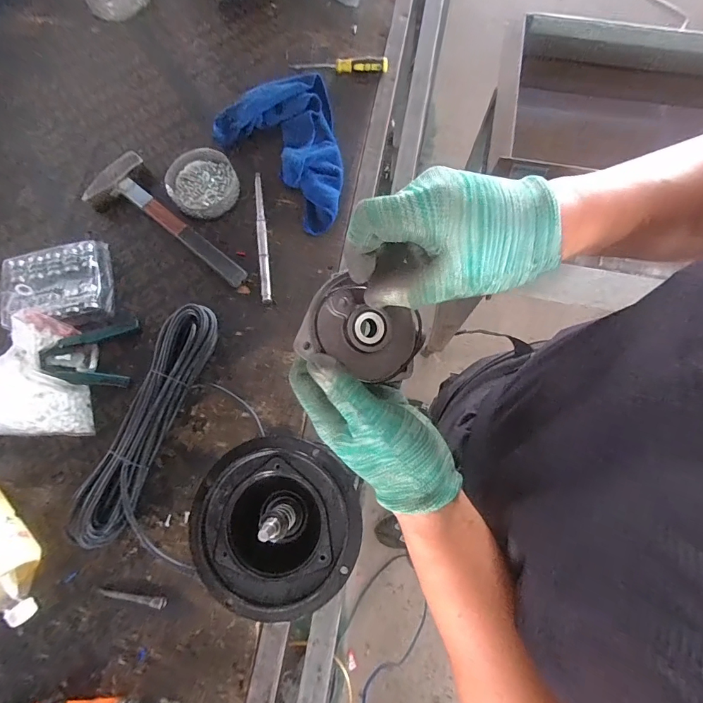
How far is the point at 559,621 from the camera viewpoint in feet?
0.685

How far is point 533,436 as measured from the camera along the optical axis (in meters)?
0.283

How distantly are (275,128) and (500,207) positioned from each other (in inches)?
26.79

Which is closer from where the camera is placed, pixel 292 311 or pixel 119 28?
pixel 292 311

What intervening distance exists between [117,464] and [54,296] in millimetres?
320

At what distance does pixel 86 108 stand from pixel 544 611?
110.4 cm

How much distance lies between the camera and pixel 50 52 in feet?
2.838

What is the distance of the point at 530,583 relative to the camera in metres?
0.237

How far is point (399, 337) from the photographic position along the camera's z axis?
318mm

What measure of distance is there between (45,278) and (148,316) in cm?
18.8

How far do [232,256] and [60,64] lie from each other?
2.093ft

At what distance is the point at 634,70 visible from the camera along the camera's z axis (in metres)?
0.923

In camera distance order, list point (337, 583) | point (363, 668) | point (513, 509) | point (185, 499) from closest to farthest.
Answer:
point (513, 509), point (337, 583), point (185, 499), point (363, 668)

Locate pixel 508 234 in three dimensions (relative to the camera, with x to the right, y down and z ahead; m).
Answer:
(0.092, -0.069, 0.233)

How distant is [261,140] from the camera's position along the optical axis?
768 mm

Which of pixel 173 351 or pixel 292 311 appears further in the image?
pixel 292 311

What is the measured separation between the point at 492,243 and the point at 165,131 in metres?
0.809

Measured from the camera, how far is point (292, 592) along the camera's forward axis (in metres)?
0.325

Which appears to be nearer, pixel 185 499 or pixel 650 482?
pixel 650 482

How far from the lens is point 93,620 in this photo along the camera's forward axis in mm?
555

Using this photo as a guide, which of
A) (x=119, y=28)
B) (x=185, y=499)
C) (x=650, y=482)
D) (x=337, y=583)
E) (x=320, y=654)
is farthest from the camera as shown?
(x=119, y=28)

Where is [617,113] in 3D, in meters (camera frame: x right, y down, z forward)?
(0.701, -0.628, 1.047)

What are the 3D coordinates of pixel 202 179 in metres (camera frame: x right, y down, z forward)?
(-0.279, -0.323, 0.745)
